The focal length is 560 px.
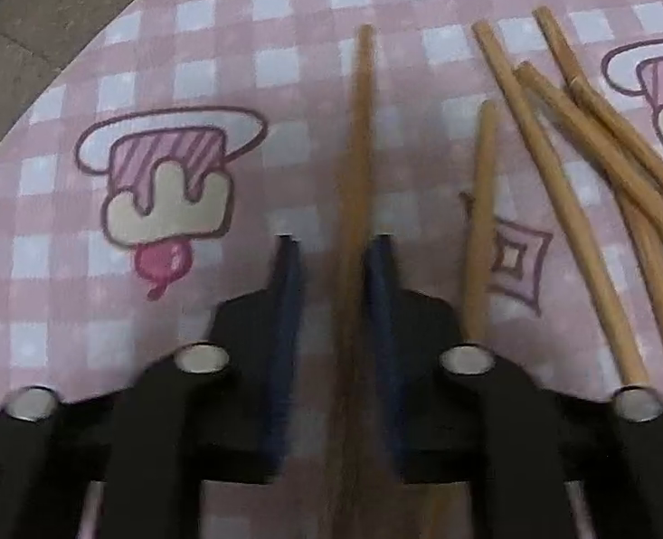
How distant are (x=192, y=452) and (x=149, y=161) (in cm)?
9.2

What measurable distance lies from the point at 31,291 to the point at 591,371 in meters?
0.140

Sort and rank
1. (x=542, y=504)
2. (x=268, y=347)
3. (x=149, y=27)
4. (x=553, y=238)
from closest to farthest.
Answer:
(x=542, y=504), (x=268, y=347), (x=553, y=238), (x=149, y=27)

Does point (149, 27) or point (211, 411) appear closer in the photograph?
point (211, 411)

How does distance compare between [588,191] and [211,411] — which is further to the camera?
[588,191]

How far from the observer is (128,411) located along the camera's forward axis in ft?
0.244

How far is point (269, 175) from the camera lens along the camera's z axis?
0.456 feet

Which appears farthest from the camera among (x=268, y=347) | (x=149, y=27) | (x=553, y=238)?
(x=149, y=27)

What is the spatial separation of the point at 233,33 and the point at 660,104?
12.8cm

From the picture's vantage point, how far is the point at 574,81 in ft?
0.448

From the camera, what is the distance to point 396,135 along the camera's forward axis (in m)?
0.140

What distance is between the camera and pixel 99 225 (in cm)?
13.8

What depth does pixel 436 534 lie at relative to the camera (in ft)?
0.377

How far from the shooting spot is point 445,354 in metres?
0.087

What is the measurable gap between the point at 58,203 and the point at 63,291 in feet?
0.083

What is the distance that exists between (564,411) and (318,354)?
6.2 cm

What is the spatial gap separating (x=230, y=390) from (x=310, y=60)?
100 millimetres

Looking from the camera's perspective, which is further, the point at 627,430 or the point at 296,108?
the point at 296,108

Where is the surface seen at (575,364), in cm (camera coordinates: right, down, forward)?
(5.6, 2.5, 12.2)

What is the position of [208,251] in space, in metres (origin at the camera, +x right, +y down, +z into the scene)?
(-0.030, -0.004, 0.135)

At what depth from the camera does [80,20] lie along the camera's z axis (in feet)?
3.331

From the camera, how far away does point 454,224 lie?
0.436 ft

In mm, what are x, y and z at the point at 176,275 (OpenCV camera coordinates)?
(-37, 2, 134)
